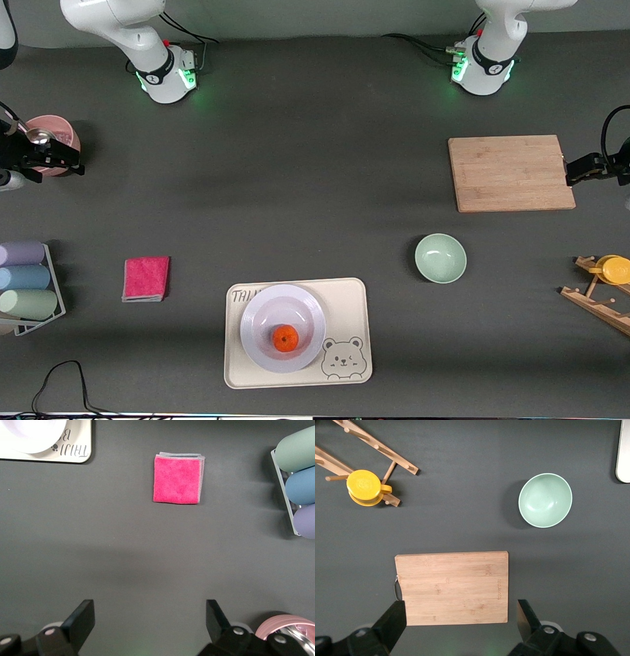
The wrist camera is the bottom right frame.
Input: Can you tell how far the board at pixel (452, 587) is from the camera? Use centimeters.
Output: 58.0
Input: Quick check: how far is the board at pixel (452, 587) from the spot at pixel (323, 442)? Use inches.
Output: 20.4
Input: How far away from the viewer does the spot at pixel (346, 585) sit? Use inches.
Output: 23.3
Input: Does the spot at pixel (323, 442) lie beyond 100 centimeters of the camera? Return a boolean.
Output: false
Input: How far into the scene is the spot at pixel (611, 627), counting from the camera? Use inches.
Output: 24.9
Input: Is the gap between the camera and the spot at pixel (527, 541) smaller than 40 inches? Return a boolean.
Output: true
